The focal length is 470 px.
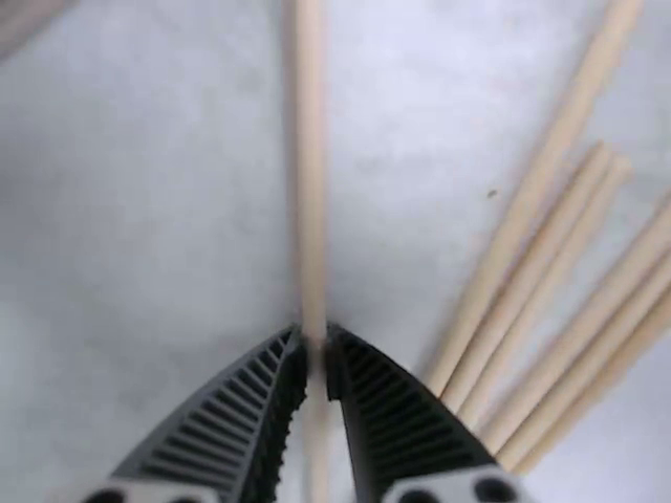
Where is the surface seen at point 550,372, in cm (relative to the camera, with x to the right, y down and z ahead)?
(6.0, 3.4, 13.3)

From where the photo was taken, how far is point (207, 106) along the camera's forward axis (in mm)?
99

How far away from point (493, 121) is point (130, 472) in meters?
0.10

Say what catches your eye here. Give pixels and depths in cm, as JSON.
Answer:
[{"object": "single chopstick", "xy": [309, 157], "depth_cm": 10.4}]

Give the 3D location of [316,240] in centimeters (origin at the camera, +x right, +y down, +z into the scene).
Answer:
(-0.5, -0.3, 11.3)

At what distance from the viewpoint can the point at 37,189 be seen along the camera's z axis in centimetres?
10.4

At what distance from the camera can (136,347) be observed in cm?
12.8

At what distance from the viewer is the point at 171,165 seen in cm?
10.4

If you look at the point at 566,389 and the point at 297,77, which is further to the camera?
the point at 566,389

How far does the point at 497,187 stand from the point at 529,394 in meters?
0.07

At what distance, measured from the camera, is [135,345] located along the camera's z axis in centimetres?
12.7

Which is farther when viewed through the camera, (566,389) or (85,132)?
(566,389)

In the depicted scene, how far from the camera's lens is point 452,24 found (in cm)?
9.3

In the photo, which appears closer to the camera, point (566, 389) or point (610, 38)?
point (610, 38)

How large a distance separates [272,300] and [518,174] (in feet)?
0.22

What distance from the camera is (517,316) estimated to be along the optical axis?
0.12 metres

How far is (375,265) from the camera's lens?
0.12m
